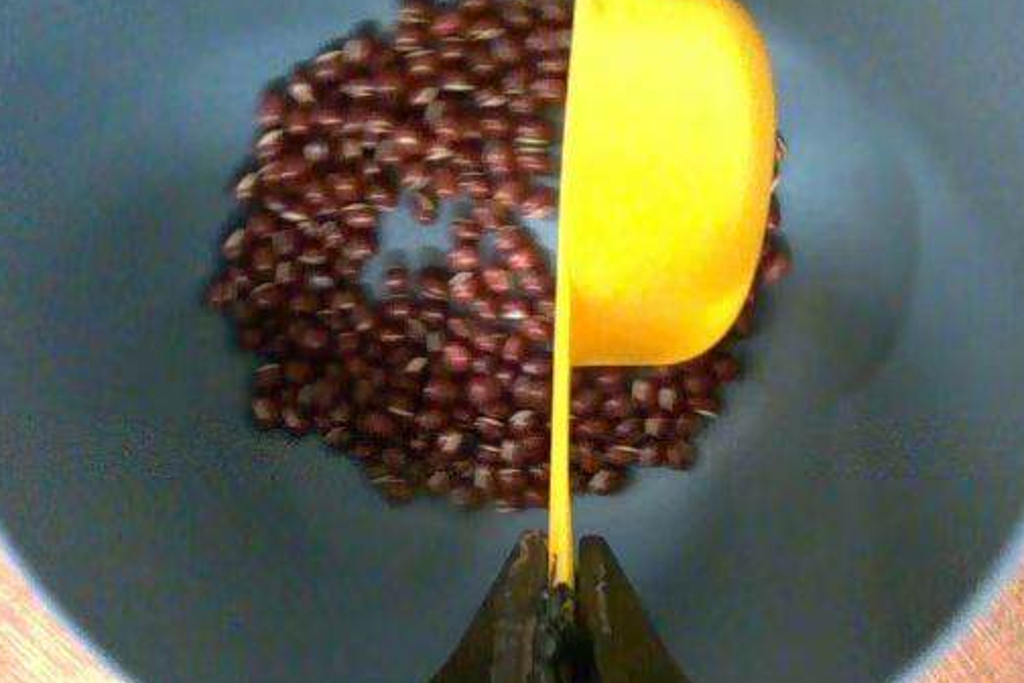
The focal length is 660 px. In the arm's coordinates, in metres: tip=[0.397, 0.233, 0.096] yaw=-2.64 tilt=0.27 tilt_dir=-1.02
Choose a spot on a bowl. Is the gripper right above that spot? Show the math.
Bowl: at (927, 212)
Spot straight below the gripper: (576, 411)
Gap right in the picture ≈ 0.077 m
Gap up in the picture ≈ 0.051 m
Picture right, in the arm's axes = (cos(yaw), sin(yaw)) = (cos(-2.64), sin(-2.64)) = (-0.877, -0.481)
Picture up, in the arm's axes = (-sin(yaw), cos(yaw)) = (0.481, -0.877)
Move = gap right × picture right + gap up × picture up = 0.077 × (-0.877, -0.481) + 0.051 × (0.481, -0.877) = (-0.043, -0.082) m
Goal = tip + move = (0.397, 0.233) + (-0.043, -0.082) = (0.354, 0.151) m
Length of the move = √((-0.043)² + (-0.082)²) = 0.093 m
Lined up (within 0.02 m)? 0.093 ≥ 0.02, so no
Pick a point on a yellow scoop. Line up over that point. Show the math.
Yellow scoop: at (669, 118)
Spot straight below the gripper: (576, 411)
Gap right in the picture ≈ 0.015 m
Gap up in the picture ≈ 0.065 m
Picture right, in the arm's axes = (cos(yaw), sin(yaw)) = (cos(-2.64), sin(-2.64)) = (-0.877, -0.481)
Picture up, in the arm's axes = (-sin(yaw), cos(yaw)) = (0.481, -0.877)
Move = gap right × picture right + gap up × picture up = 0.015 × (-0.877, -0.481) + 0.065 × (0.481, -0.877) = (0.018, -0.064) m
Goal = tip + move = (0.397, 0.233) + (0.018, -0.064) = (0.415, 0.169) m
Length of the move = √(0.018² + (-0.064)²) = 0.066 m
Lined up already (within 0.02 m)? 0.066 ≥ 0.02, so no
